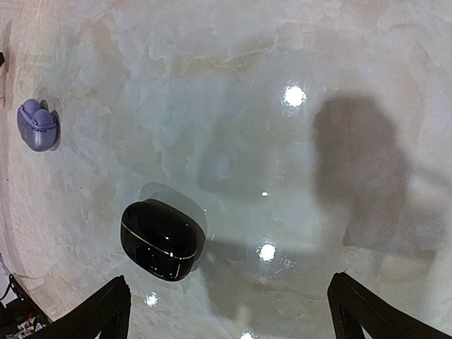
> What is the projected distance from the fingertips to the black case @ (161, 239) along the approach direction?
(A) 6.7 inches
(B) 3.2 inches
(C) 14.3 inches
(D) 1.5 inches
D
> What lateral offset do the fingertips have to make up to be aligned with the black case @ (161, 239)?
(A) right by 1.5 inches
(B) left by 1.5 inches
B
